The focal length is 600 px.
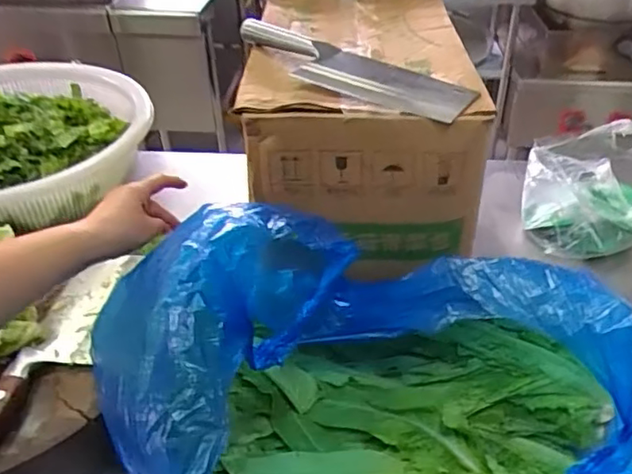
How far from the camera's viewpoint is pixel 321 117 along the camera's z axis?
2.049ft

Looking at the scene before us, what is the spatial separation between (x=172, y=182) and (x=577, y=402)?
49.6 centimetres

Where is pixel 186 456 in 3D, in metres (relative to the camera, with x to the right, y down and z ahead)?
(-0.077, 0.132, 0.368)

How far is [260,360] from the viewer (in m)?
0.512

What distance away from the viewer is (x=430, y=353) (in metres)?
0.651

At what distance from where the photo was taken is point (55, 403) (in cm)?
64.4

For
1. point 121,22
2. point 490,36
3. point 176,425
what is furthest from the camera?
point 490,36

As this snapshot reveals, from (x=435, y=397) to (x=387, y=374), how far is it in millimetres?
59

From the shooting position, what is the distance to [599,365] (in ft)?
1.558

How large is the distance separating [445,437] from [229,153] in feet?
2.617

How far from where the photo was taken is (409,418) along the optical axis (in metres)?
0.603

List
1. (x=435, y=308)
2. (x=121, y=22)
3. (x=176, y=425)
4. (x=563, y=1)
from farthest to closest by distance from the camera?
(x=563, y=1) > (x=121, y=22) > (x=435, y=308) > (x=176, y=425)

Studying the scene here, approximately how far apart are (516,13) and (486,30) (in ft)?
0.697

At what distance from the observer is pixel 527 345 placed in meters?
0.633

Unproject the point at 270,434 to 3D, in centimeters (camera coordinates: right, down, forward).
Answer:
(-4.6, 20.5, 62.6)

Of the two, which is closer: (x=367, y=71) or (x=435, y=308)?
(x=435, y=308)

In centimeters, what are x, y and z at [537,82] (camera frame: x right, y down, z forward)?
(90.2, -63.0, 235.8)

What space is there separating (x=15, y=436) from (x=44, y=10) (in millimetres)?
2022

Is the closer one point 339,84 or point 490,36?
point 339,84

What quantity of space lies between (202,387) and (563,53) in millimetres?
2313

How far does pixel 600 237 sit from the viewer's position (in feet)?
3.005

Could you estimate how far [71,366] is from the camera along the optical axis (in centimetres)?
68.7

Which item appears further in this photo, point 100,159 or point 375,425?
point 100,159
